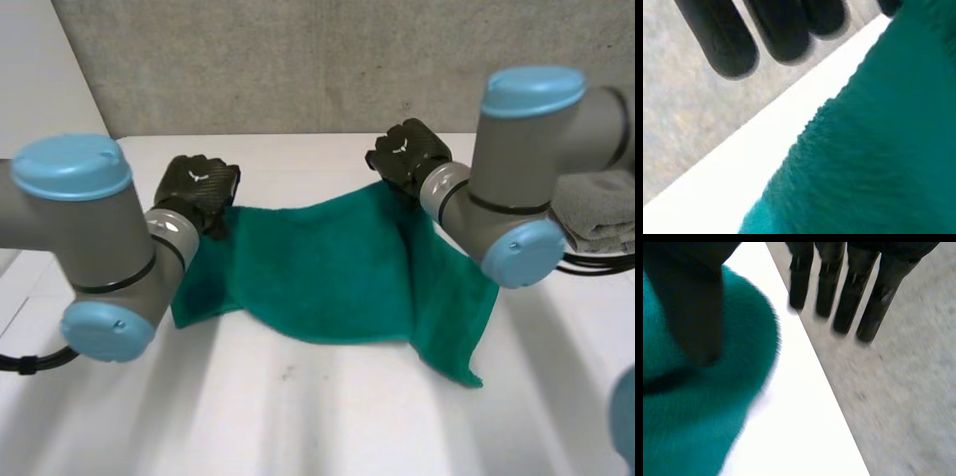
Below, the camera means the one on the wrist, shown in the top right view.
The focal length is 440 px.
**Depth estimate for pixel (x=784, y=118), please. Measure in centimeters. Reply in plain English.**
Pixel (x=784, y=118) appears at a camera distance of 57.2 cm.

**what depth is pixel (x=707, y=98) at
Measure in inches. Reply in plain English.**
Relative to the camera, pixel (x=707, y=98) sits at a depth of 25.0 in.

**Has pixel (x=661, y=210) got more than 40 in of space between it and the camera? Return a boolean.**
false

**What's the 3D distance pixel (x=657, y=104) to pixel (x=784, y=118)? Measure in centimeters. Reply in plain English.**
The vector from pixel (x=657, y=104) to pixel (x=784, y=118) has a length of 18.1 cm.

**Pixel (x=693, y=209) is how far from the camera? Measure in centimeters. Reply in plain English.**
The depth of pixel (x=693, y=209) is 53.3 cm.

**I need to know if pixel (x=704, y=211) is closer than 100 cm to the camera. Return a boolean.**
true

